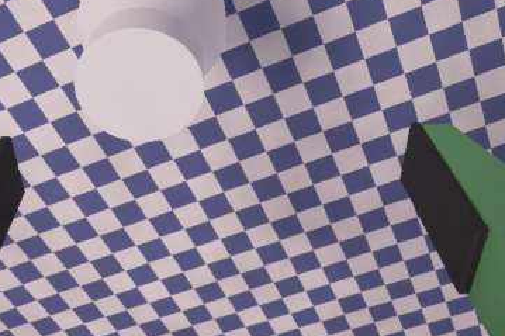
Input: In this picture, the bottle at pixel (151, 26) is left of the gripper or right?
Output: left
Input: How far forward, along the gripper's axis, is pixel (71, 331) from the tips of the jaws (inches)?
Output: 4.6
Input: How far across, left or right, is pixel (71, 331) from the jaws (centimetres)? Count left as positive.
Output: +8.8
